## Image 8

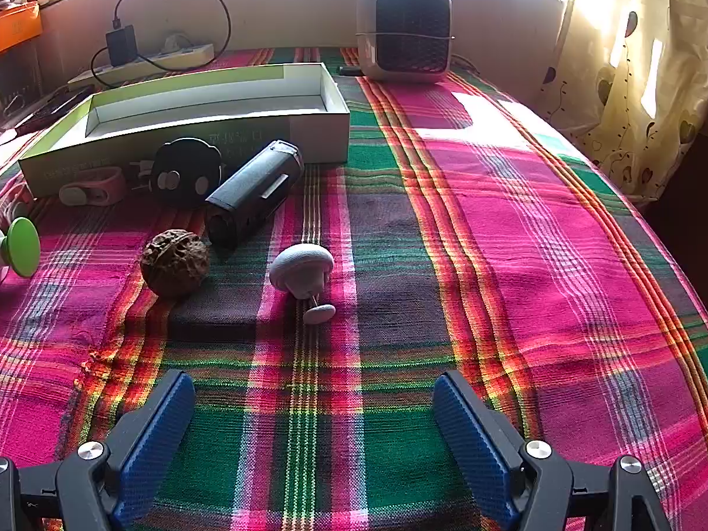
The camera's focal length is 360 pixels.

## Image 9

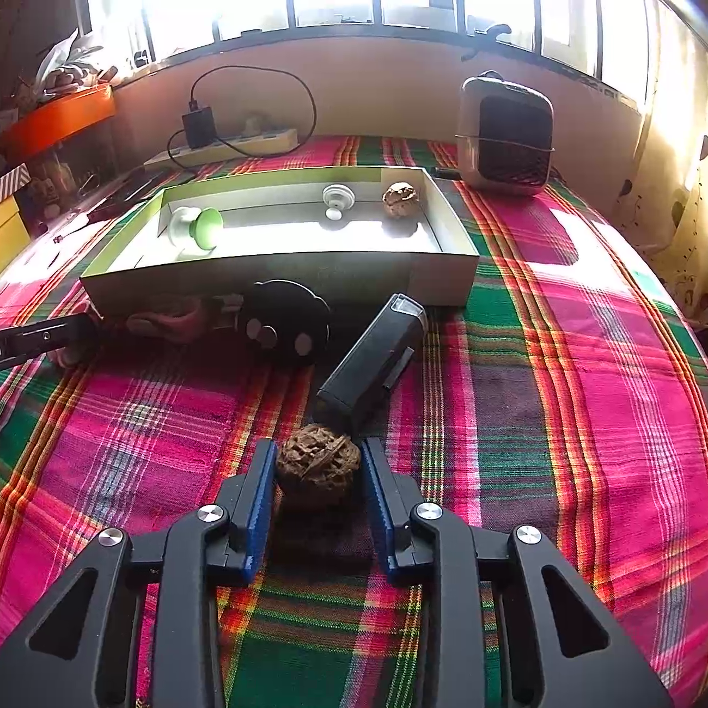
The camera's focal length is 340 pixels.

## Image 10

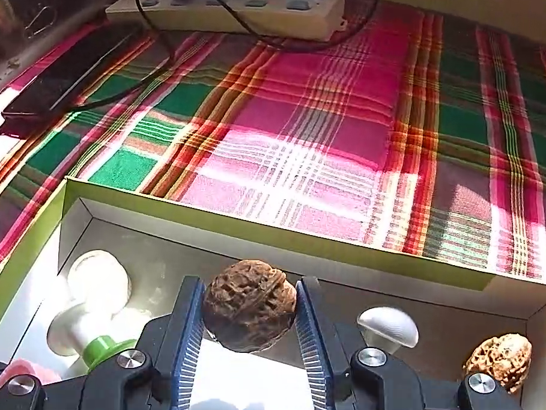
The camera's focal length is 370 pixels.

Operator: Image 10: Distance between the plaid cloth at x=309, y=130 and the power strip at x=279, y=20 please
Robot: 5.1 in
